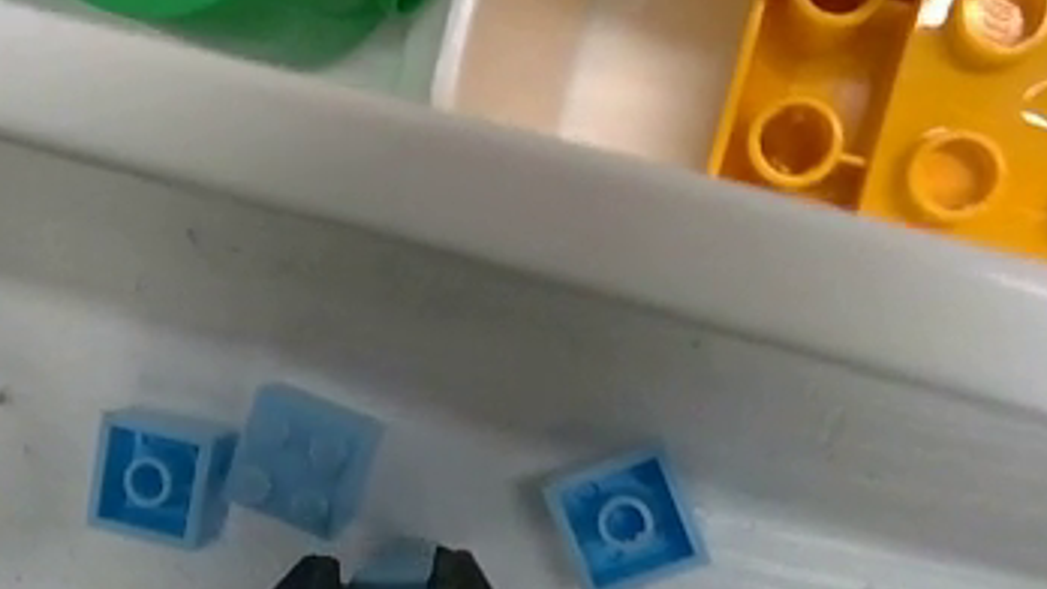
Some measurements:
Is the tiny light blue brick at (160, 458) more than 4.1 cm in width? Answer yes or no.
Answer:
No.
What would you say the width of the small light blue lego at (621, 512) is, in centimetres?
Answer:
1.5 cm.
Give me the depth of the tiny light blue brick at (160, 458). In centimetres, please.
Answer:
15.7 cm.
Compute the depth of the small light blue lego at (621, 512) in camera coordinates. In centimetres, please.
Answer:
14.7 cm.
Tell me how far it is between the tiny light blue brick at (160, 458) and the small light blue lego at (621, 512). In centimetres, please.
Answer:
6.0 cm.
